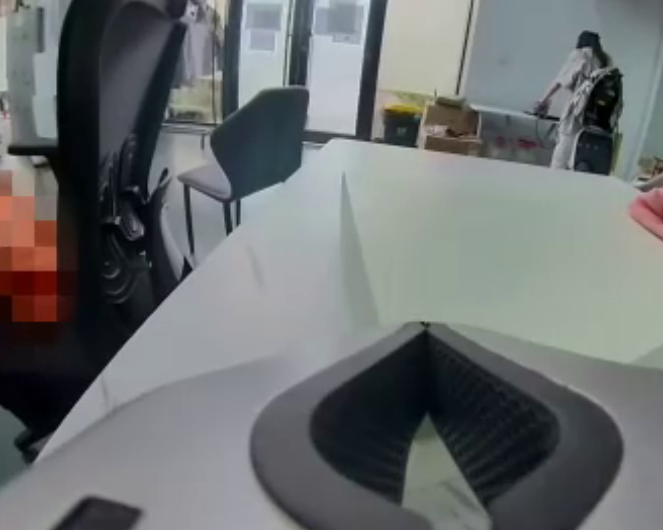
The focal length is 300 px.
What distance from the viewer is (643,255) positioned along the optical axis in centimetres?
25.1

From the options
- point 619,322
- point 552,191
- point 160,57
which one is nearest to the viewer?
point 619,322

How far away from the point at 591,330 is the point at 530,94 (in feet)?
10.617

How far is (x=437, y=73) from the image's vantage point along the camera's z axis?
265.3cm

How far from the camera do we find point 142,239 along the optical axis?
22.00 inches

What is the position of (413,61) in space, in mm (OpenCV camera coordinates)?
(766, -2099, 2638)

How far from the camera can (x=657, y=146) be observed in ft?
7.205

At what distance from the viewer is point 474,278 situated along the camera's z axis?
24.8 cm

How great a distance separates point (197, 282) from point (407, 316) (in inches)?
6.19

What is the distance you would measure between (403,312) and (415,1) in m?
3.431

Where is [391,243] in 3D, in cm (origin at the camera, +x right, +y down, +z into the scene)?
(5.6, -1.9, 29.3)

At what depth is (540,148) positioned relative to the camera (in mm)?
2175

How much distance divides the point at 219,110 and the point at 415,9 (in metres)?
2.454

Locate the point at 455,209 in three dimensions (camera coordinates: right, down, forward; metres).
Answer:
(0.153, -0.065, 0.357)

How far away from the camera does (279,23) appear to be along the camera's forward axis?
264.4 cm

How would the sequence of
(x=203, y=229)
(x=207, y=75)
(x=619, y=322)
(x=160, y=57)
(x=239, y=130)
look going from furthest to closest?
(x=207, y=75)
(x=203, y=229)
(x=239, y=130)
(x=160, y=57)
(x=619, y=322)

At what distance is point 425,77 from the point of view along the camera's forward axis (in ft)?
8.881

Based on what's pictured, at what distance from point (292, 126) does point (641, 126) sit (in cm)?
393.9

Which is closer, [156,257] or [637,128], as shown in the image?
[156,257]

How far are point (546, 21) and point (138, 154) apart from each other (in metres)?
3.413

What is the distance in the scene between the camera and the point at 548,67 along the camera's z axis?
2.075 meters

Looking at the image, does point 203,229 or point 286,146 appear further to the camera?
point 203,229
